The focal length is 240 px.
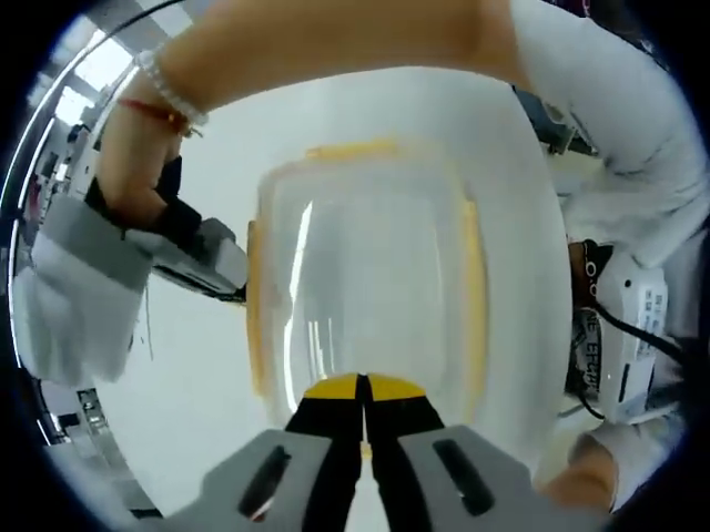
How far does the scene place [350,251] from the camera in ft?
0.71

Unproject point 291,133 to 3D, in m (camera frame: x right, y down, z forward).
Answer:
(-0.085, -0.161, 0.246)

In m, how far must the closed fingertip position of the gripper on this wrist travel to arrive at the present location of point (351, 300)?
0.09

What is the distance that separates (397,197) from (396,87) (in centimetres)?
16.7

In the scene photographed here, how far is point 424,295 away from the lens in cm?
20.2

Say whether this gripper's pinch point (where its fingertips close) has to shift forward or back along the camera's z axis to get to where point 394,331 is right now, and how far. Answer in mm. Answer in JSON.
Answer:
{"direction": "forward", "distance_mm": 77}

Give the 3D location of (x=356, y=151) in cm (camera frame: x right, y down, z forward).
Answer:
(-0.4, -12.1, 22.9)

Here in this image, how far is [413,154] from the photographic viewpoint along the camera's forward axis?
220mm

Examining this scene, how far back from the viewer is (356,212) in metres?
0.22

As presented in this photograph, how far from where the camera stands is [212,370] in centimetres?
22.3

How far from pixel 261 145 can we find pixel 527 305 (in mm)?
353

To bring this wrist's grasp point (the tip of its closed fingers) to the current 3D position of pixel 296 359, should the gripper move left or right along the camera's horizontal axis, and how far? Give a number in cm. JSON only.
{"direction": "left", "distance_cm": 5.9}

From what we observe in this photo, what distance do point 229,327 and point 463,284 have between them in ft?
0.81

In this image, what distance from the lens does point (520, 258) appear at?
0.19m

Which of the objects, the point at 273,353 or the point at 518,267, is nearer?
the point at 518,267

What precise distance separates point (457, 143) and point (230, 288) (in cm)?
25.2

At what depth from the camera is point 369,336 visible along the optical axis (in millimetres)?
204

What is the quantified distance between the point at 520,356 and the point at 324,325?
197mm

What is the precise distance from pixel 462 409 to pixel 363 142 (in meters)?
0.29

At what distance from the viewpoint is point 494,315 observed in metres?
0.19

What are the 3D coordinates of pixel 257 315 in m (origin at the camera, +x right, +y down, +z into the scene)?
(-0.105, 0.051, 0.219)

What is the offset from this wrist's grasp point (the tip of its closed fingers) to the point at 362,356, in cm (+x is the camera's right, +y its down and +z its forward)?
(0.4, 3.3, 7.8)

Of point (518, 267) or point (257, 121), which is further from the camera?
point (257, 121)

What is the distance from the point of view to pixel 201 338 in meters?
0.23

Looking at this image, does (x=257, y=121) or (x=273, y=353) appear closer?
(x=273, y=353)
